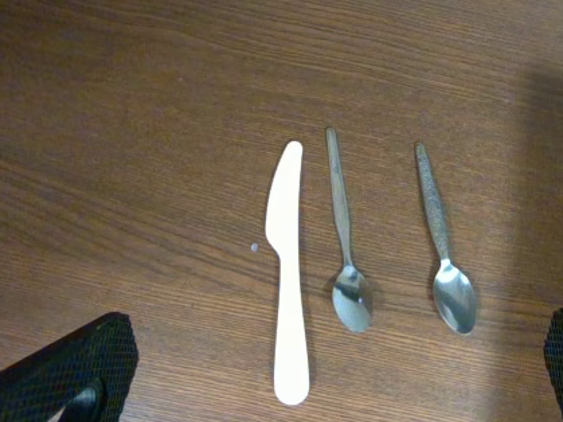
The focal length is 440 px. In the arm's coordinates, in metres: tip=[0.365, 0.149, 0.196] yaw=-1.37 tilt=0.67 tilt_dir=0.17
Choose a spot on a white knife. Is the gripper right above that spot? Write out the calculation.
White knife: at (281, 218)
Where the gripper would land: (335, 295)
Error right in the image ≈ -0.037 m
Error up in the image ≈ 0.052 m
Image right, in the arm's axes = (cos(yaw), sin(yaw)) = (cos(-1.37), sin(-1.37)) = (0.199, -0.980)
Image up, in the arm's axes = (-sin(yaw), cos(yaw)) = (0.980, 0.199)
Move = error right × image right + error up × image up = -0.037 × (0.199, -0.980) + 0.052 × (0.980, 0.199) = (0.044, 0.047) m
New position = tip + move = (0.365, 0.149) + (0.044, 0.047) = (0.409, 0.196) m
Length of the move = √(0.044² + 0.047²) = 0.064 m
Lined up (within 0.02 m)? 0.064 ≥ 0.02, so no
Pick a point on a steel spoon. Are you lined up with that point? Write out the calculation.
Steel spoon: at (454, 294)
Where the gripper would land: (335, 295)
Error right in the image ≈ 0.082 m
Error up in the image ≈ 0.000 m
Image right, in the arm's axes = (cos(yaw), sin(yaw)) = (cos(-1.37), sin(-1.37)) = (0.199, -0.980)
Image up, in the arm's axes = (-sin(yaw), cos(yaw)) = (0.980, 0.199)
Move = error right × image right + error up × image up = 0.082 × (0.199, -0.980) + 0.000 × (0.980, 0.199) = (0.016, -0.080) m
New position = tip + move = (0.365, 0.149) + (0.016, -0.080) = (0.381, 0.069) m
Length of the move = √(0.016² + (-0.080)²) = 0.082 m
Lined up (within 0.02 m)? 0.082 ≥ 0.02, so no
